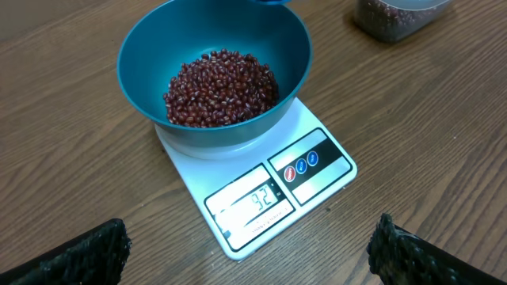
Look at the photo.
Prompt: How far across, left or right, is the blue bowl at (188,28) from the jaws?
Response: That's 7.0 cm to the left.

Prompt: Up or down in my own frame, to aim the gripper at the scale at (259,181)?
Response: Shift down.

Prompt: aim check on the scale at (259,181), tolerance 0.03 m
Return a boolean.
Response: False

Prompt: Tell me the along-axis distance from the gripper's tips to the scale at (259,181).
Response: About 13.6 cm, forward only.

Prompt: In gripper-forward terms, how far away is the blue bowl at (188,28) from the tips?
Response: Around 23.2 cm forward.

